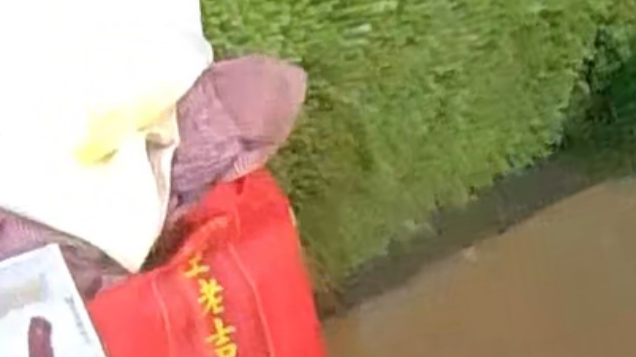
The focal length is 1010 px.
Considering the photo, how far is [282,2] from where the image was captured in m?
1.272

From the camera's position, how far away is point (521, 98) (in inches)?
67.22

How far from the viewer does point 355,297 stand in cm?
141.7

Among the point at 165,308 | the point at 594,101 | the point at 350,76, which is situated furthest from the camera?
the point at 594,101

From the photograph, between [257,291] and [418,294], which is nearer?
[257,291]

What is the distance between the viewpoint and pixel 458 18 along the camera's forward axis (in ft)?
5.093

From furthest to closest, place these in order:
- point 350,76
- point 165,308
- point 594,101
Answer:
point 594,101
point 350,76
point 165,308

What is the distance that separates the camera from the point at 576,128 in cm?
183.1

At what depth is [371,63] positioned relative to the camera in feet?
4.503

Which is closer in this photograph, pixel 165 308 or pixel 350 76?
pixel 165 308

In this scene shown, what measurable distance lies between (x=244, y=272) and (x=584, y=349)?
617 millimetres

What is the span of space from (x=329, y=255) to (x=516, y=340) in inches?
11.71

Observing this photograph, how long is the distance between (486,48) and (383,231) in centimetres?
37.1

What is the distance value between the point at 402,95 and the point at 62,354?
0.712m

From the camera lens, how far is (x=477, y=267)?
4.742ft

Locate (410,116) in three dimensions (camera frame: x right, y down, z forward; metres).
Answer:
(0.137, -0.091, 1.490)

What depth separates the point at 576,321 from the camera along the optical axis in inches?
55.52

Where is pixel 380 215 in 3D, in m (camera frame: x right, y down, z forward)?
(0.089, 0.053, 1.428)

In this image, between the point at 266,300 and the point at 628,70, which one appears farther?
the point at 628,70

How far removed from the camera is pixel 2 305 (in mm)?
875

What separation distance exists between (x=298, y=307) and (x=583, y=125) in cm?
95.9

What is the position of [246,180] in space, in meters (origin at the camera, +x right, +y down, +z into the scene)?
(-0.071, 0.003, 1.002)

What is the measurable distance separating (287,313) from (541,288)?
52.6 cm
